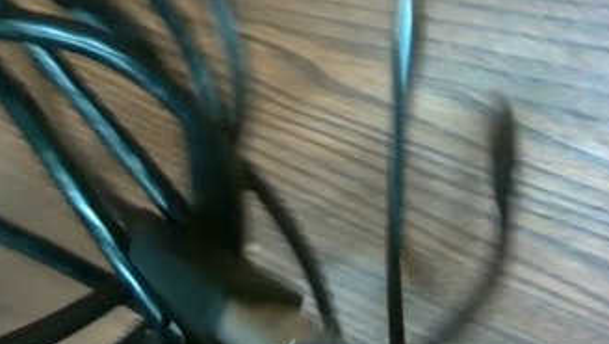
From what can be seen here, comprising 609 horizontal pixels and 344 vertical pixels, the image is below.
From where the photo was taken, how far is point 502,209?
0.221m

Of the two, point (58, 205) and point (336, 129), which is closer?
point (336, 129)

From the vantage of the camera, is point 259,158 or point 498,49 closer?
point 498,49

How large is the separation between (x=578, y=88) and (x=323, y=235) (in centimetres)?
10.1

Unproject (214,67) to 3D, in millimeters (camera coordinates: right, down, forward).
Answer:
(-38, -44, 250)

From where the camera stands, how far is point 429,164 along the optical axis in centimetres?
22.7

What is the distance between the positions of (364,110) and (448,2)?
1.93 inches

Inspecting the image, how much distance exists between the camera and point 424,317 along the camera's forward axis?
22.9 cm

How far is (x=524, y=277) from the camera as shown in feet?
0.721

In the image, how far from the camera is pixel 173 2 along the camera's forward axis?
0.837 feet

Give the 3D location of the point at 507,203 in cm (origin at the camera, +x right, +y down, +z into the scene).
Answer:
(6.9, 1.0, 22.1)

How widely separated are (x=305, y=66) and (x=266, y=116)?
0.083 feet

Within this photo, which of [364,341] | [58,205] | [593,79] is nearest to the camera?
[593,79]

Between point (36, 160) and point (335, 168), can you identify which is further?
point (36, 160)

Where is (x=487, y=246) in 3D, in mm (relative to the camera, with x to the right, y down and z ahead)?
(62, 25, 223)

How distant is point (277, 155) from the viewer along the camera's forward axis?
0.243 metres

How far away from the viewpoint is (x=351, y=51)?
0.235 meters

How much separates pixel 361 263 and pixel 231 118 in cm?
7.7

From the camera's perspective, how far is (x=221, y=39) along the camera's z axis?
0.819 feet

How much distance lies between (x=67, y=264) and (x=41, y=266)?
16mm

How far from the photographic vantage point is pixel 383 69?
232mm

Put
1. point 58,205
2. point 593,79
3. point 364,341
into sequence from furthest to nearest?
point 58,205 → point 364,341 → point 593,79

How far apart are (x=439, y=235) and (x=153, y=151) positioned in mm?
117
